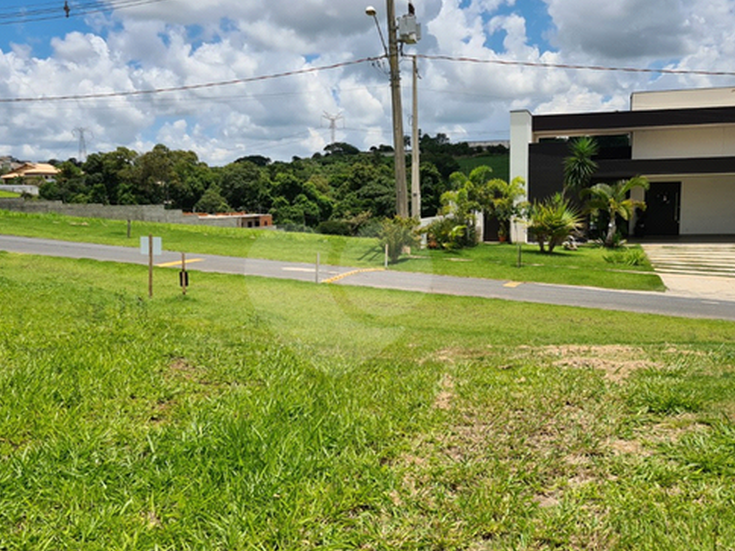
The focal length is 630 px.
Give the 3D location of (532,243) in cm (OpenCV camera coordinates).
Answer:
(804, -153, 3141)

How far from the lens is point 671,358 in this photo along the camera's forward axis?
6.22 m

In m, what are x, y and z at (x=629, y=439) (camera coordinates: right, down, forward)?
(1.61, 1.02, 3.93)

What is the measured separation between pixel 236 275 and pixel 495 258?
1150 cm

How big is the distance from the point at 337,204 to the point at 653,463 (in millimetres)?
50077

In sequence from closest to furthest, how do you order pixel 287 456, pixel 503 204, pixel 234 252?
pixel 287 456
pixel 234 252
pixel 503 204

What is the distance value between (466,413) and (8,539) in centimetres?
289

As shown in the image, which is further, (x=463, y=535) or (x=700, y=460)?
(x=700, y=460)

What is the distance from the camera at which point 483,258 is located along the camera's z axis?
81.3ft

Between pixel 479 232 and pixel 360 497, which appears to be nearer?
pixel 360 497

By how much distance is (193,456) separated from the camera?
3.45 meters

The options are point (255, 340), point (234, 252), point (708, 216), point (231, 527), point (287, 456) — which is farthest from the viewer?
point (708, 216)

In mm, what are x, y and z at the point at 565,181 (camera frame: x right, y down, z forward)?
(9526, -4512, 31117)

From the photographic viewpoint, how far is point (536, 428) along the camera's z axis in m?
4.13

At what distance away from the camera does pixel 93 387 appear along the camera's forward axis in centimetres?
437

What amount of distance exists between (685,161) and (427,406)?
30536 mm

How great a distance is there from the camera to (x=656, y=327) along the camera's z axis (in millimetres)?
12757

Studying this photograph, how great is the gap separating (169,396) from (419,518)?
222 cm

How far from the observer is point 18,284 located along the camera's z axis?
35.3 ft

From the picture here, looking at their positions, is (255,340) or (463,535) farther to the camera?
(255,340)

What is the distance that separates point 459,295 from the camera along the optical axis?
16.7 metres

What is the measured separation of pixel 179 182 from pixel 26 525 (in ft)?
198

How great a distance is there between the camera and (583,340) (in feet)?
33.5
